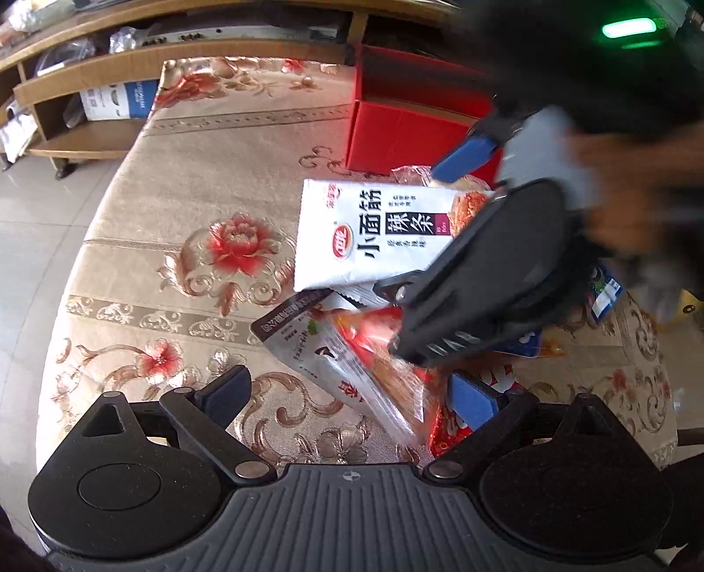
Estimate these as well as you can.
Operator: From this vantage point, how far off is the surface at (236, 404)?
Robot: About 4.7 inches.
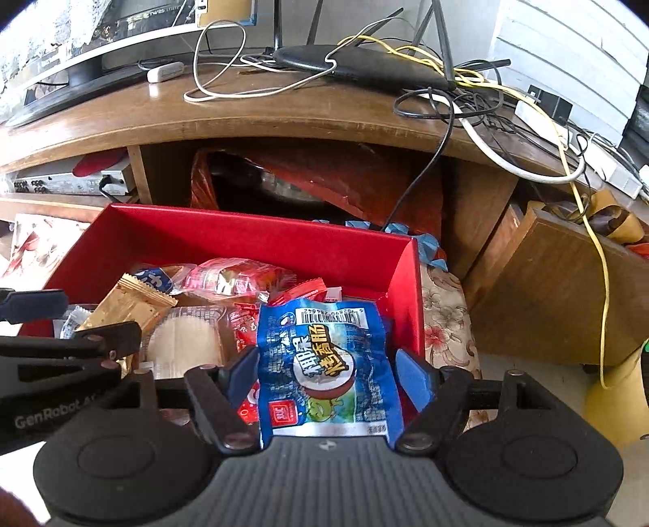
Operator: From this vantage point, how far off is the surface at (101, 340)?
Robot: About 3.9 inches.
